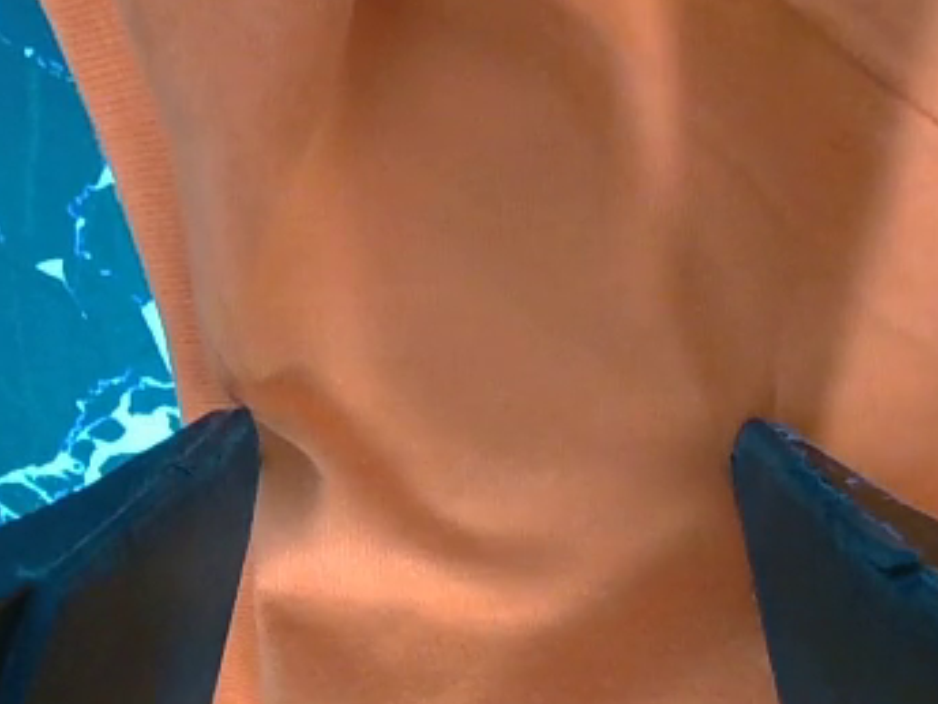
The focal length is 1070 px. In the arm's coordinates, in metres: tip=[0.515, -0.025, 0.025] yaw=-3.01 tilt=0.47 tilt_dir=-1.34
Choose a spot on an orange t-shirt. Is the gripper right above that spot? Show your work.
Orange t-shirt: pixel (617, 47)
Going straight down, the gripper lands at: (495, 439)
Error right in the picture ~ 0.014 m
Error up in the picture ~ 0.056 m
Picture right, in the arm's axes = (cos(yaw), sin(yaw)) = (cos(-3.01), sin(-3.01)) = (-0.991, -0.131)
Picture up, in the arm's axes = (-sin(yaw), cos(yaw)) = (0.131, -0.991)
Move = error right * picture right + error up * picture up = 0.014 * (-0.991, -0.131) + 0.056 * (0.131, -0.991) = (-0.007, -0.057) m
Target = tip + move = (0.515, -0.025) + (-0.007, -0.057) = (0.508, -0.082) m
Length of the move = sqrt((-0.007)**2 + (-0.057)**2) = 0.057 m
Lined up (within 0.02 m)? 0.057 >= 0.02, so no
